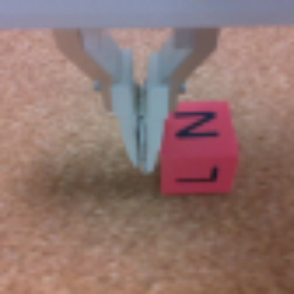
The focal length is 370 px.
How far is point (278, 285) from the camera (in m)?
0.16
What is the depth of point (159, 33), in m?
0.27
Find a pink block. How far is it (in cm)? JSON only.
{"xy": [201, 152], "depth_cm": 16.4}
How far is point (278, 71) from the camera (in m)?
0.24
